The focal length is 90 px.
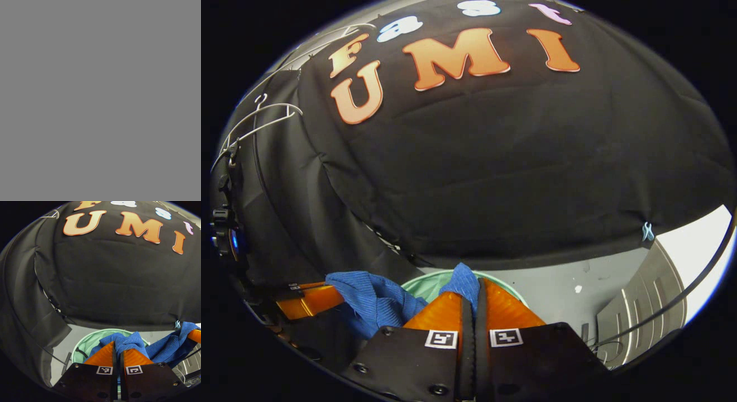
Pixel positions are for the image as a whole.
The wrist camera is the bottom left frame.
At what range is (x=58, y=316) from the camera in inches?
34.82

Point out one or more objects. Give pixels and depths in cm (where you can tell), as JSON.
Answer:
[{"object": "blue garment", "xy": [132, 341]}, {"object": "pale green laundry hamper", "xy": [85, 341], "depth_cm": 39.3}]

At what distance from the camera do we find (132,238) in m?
0.47

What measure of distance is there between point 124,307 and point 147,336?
0.54 m

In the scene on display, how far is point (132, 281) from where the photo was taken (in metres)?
0.68

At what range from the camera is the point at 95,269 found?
2.145ft

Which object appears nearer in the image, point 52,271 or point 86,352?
point 86,352

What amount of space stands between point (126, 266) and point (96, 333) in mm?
565

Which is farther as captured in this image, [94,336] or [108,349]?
[94,336]

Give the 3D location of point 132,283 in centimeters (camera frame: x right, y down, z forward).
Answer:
(25.5, -17.5, 69.2)

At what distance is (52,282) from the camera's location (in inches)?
29.34

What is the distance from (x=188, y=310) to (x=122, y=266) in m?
1.15

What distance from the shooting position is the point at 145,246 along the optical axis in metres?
0.49

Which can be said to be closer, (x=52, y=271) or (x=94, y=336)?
(x=94, y=336)

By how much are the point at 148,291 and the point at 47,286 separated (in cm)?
95.3

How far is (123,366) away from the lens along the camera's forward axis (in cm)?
7.0

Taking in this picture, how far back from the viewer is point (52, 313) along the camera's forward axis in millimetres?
815

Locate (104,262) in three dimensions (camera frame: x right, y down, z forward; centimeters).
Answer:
(1.6, -32.9, 61.5)
